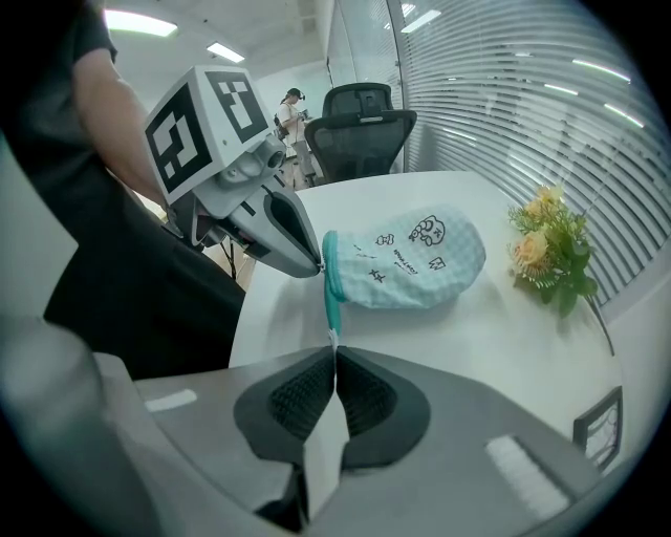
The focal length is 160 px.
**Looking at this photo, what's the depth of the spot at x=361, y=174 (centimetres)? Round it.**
Approx. 84 cm.

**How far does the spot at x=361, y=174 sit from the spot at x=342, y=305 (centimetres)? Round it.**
Approx. 90 cm.

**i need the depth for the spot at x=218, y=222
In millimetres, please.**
Approx. 115 mm.

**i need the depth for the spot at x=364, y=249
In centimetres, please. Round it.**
Approx. 19 cm.

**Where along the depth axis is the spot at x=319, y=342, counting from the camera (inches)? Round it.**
Approx. 7 in.

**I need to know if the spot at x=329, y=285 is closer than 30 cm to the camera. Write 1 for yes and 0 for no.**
1

